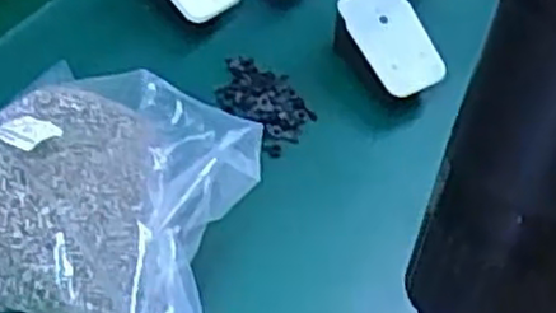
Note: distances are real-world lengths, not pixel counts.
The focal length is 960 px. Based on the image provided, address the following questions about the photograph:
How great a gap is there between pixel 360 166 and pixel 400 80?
0.186 feet

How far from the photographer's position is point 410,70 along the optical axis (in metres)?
0.560

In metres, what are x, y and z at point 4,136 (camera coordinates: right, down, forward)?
(-0.123, -0.009, 0.426)

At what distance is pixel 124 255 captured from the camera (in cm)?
43.4

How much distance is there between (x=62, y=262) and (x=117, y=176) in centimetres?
5.3

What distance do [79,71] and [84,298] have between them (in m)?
0.169

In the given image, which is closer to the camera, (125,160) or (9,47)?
(125,160)

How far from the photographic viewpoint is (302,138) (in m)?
0.549

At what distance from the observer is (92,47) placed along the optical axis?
562 millimetres

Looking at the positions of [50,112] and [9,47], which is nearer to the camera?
[50,112]

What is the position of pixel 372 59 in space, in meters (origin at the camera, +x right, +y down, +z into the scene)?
(0.055, -0.057, 0.558)

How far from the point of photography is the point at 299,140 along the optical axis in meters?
0.549

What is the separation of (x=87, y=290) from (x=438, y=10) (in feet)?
1.051

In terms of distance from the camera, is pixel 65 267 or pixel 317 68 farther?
pixel 317 68

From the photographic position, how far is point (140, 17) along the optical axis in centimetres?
59.6

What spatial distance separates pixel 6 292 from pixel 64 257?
38 millimetres

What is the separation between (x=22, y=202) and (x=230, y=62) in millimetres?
188

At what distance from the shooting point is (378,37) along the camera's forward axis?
562mm

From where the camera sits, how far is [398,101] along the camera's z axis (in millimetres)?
560

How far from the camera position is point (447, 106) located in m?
0.566

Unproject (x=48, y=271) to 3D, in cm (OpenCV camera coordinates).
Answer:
(-10.0, 5.0, 41.7)
